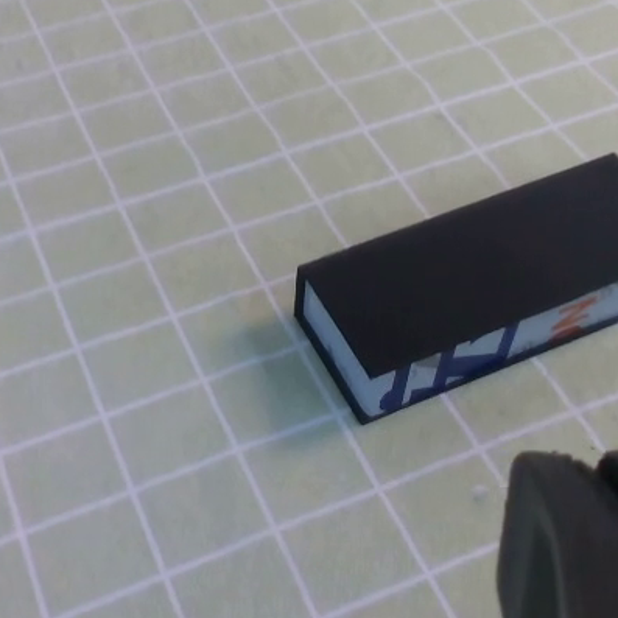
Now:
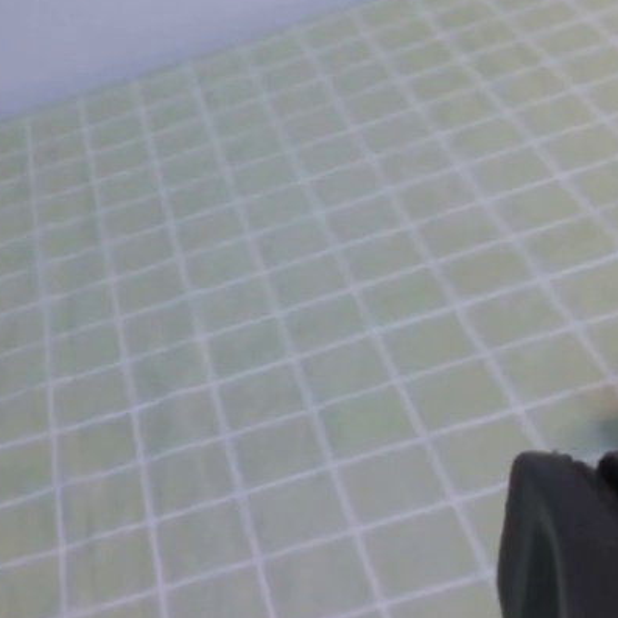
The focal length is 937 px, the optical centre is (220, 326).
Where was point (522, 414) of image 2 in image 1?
[175, 322]
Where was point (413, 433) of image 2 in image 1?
[66, 344]
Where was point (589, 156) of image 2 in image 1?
[256, 47]
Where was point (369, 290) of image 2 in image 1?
[26, 184]
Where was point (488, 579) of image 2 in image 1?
[132, 497]
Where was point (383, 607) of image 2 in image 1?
[21, 535]
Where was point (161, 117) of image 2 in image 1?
out of view
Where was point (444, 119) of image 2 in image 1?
out of view
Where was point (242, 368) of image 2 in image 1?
out of view
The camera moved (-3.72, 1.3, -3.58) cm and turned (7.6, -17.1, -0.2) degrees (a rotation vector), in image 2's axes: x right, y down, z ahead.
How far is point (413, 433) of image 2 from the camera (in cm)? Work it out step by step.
Same point in image 1: (66, 344)
Lens distortion: small
Without the rotation = (66, 344) rotated by (-7.6, 17.1, 0.2) degrees = (348, 470)
Parallax in x = 348 - 413 = -65 px
Pixels from centre = 348 - 220 = 128 px
Depth = (focal length * move right - pixels from centre * move ahead) / parallax = (937 * (-3.72) - 128 * (-3.58)) / (-65) = (-3485.64 - (-458.24)) / (-65) = -3027.4 / (-65) = 46.6 cm
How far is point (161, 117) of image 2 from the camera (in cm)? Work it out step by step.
Same point in image 1: out of view, so can't triangulate
Depth by eye ≈ 75.2 cm
